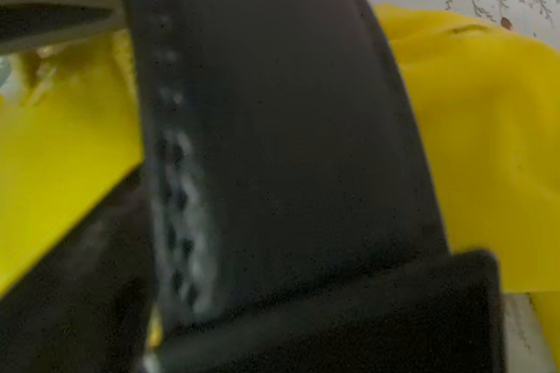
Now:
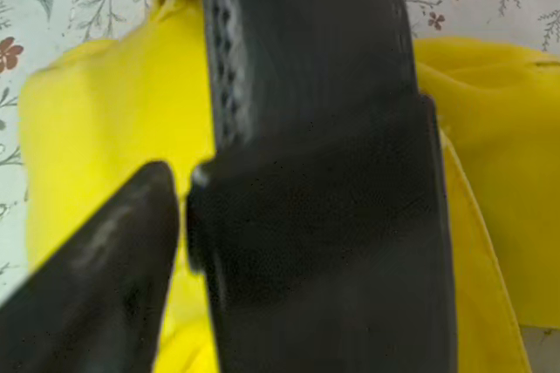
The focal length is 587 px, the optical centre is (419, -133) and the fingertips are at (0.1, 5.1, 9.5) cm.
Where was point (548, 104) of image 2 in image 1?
[472, 71]
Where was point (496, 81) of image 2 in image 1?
[418, 54]
